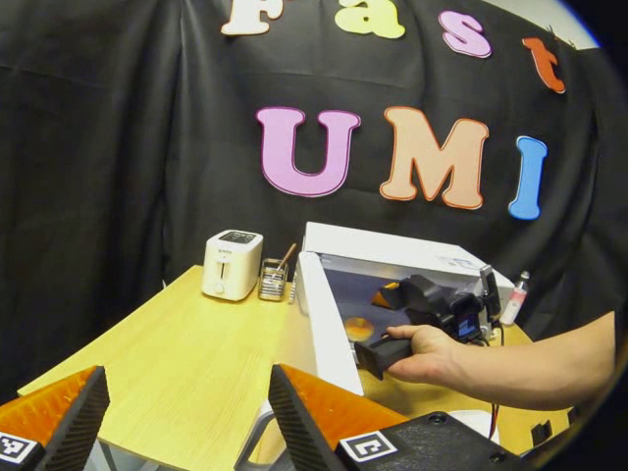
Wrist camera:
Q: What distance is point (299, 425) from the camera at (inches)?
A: 3.9
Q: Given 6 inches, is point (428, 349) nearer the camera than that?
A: No.
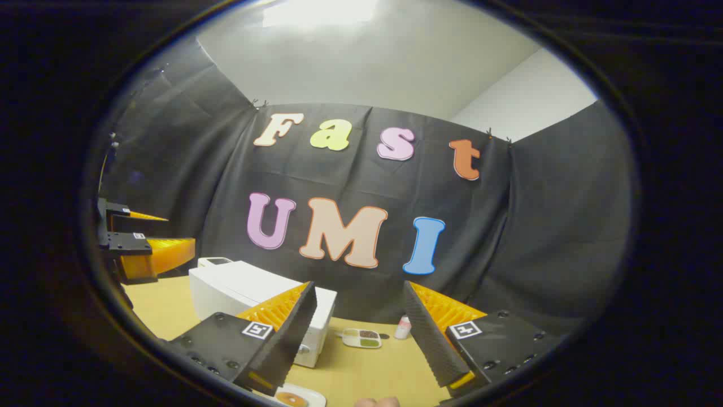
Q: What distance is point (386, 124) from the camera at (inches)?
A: 36.2
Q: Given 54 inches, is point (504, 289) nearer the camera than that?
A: Yes.
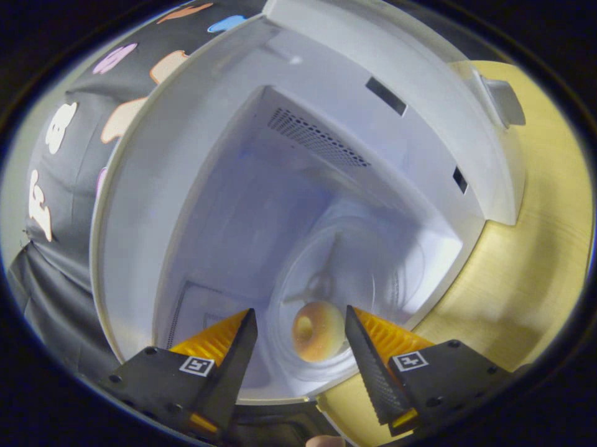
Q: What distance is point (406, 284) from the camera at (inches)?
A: 5.8
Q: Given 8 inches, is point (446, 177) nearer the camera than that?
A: Yes.
